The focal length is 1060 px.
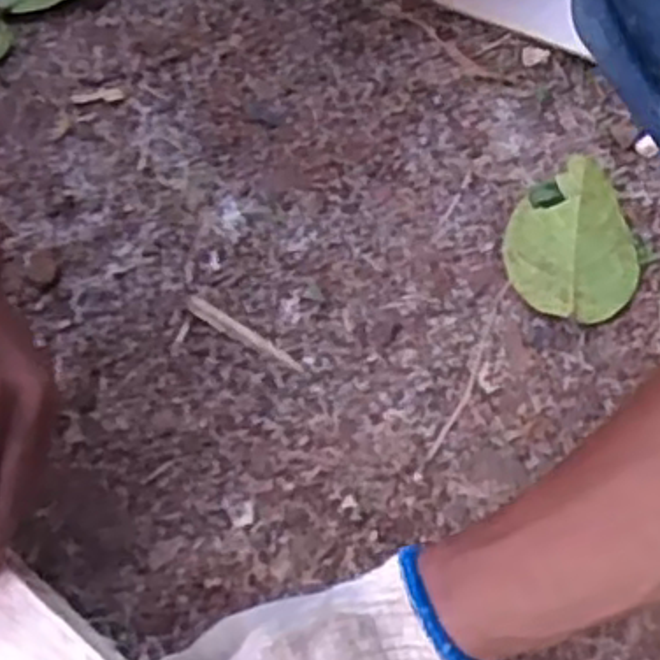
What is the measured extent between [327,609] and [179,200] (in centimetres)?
30.8

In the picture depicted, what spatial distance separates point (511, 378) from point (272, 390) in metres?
0.14

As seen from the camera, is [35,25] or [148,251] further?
[35,25]

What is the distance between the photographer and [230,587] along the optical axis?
56.9 cm

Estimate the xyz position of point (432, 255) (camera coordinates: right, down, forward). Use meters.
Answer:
(0.065, -0.047, 0.664)

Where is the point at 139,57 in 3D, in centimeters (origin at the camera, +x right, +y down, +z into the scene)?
(-13.6, -19.5, 75.1)

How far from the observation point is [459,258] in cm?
66.2

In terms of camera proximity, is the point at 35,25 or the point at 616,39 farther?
the point at 35,25

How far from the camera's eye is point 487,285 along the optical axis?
65.0cm

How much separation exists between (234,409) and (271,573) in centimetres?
9.5

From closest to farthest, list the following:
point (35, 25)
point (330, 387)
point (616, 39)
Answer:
point (616, 39), point (330, 387), point (35, 25)

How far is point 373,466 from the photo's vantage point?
600 mm

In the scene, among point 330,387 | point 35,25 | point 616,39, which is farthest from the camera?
point 35,25

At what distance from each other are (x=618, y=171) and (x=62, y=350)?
37.2 cm

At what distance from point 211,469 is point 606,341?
0.785ft

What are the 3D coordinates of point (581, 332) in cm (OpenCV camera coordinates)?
(15.0, 0.1, 63.1)

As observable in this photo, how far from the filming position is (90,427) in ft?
2.05

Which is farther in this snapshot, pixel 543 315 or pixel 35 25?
pixel 35 25

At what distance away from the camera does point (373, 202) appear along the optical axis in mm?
687

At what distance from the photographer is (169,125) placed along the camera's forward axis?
2.365 feet

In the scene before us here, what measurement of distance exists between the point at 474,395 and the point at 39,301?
265mm

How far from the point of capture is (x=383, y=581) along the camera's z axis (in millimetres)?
479

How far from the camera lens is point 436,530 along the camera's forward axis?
0.58m
